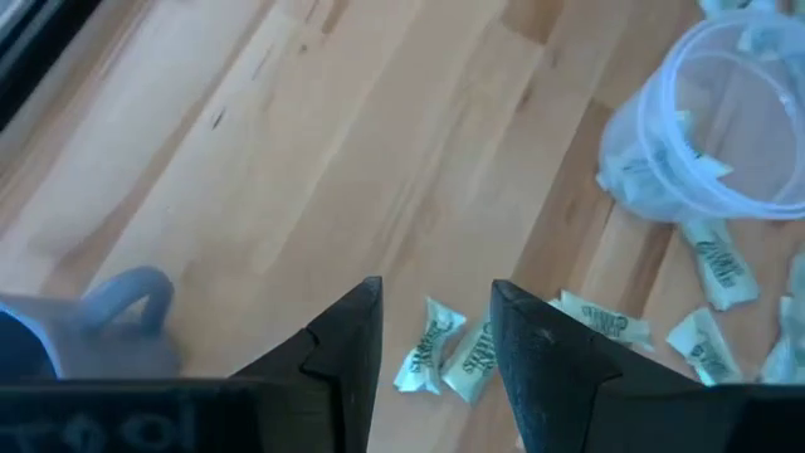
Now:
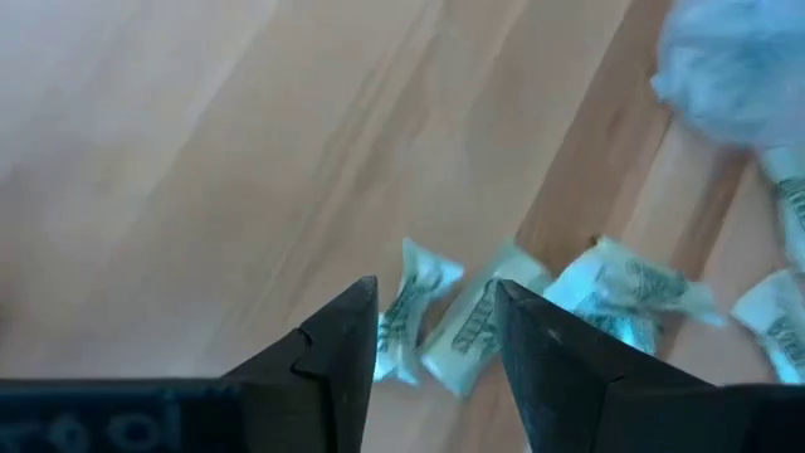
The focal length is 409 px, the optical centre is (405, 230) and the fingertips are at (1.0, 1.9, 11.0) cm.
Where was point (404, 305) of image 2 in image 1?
[429, 341]
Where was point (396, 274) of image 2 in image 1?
[423, 320]
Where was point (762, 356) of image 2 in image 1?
[693, 372]
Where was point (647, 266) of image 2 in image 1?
[598, 309]
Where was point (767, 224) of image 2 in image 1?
[691, 276]
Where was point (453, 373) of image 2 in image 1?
[464, 386]
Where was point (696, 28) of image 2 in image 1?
[623, 140]
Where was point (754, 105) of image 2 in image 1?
[672, 190]
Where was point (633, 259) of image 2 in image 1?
[587, 305]
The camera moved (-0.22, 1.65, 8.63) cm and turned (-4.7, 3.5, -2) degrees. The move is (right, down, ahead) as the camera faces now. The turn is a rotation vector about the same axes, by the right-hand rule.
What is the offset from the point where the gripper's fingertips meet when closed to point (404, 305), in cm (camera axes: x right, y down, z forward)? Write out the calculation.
Same point in image 1: (429, 341)
Lens distortion: small
With the camera's turn undone = (429, 341) rotated by (4.7, -3.5, 2) degrees = (401, 306)
Shift in x = 401 − 404 = -3 px, too small to triangulate
Depth by eye ≈ 15.4 cm
Right of the camera = (x − centre x) × depth ÷ focal length = (404 − 405) × 15.4 ÷ 409 = 0.0 cm
Down from the camera = (y − centre y) × depth ÷ focal length = (305 − 230) × 15.4 ÷ 409 = 2.8 cm
Offset = (right, down, depth) − fingertips = (0.0, 2.8, 15.4) − (1.0, 1.9, 11.0) = (-1.0, 0.9, 4.4) cm
Between the fingers? no
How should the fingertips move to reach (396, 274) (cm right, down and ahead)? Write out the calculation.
Same point in image 1: (423, 320)
Lens distortion: small, but the shift is too small to rely on once the turn is undone
Depth by eye ≈ 16.2 cm
Right of the camera = (x − centre x) × depth ÷ focal length = (396 − 405) × 16.2 ÷ 409 = -0.4 cm
Down from the camera = (y − centre y) × depth ÷ focal length = (274 − 230) × 16.2 ÷ 409 = 1.7 cm
Offset = (right, down, depth) − fingertips = (-0.4, 1.7, 16.2) − (1.0, 1.9, 11.0) = (-1.4, -0.2, 5.2) cm
Between the fingers? no
